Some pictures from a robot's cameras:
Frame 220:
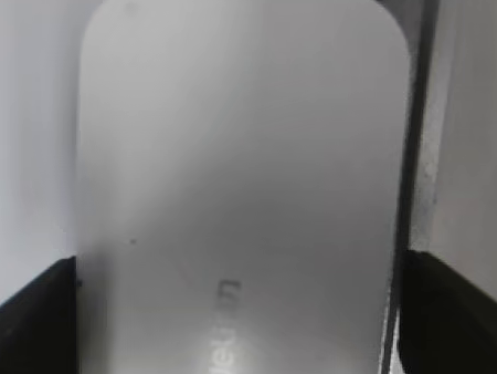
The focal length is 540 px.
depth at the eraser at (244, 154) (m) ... 0.10
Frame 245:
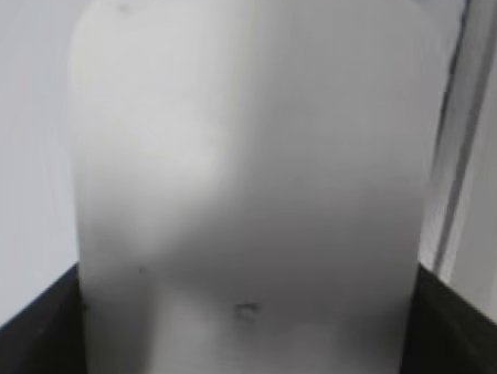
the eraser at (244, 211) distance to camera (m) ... 0.10
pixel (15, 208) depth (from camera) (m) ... 0.23
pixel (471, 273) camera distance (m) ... 0.23
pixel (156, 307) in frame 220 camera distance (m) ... 0.11
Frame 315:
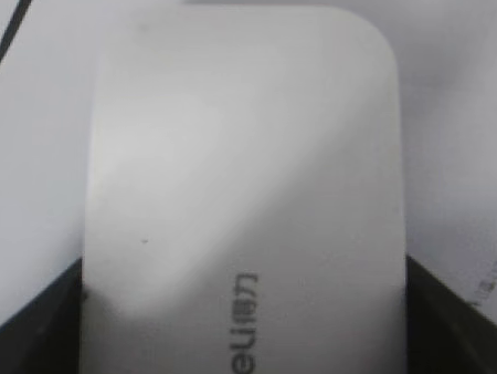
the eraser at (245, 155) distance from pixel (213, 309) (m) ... 0.03
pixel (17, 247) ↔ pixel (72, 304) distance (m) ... 0.06
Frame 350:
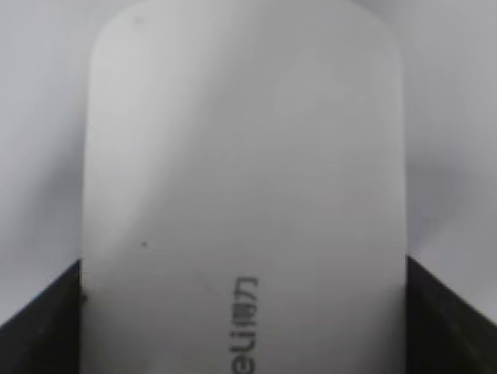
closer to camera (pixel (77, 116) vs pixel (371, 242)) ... pixel (371, 242)
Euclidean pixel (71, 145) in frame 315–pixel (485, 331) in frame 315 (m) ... 0.11
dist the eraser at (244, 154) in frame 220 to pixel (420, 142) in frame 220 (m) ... 0.05
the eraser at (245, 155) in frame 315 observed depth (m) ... 0.11
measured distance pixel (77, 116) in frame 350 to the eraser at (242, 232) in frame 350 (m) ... 0.06
